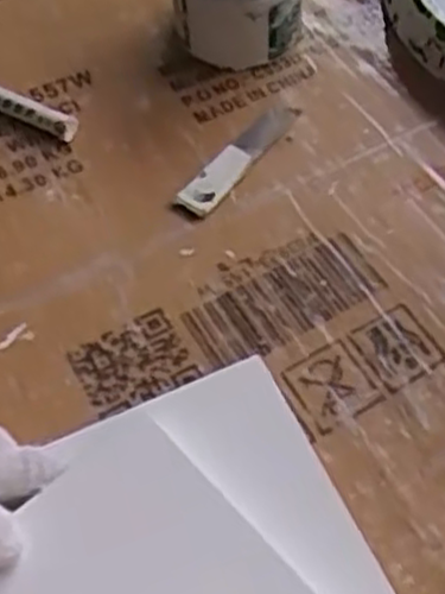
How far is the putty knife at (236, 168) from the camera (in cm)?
50.3
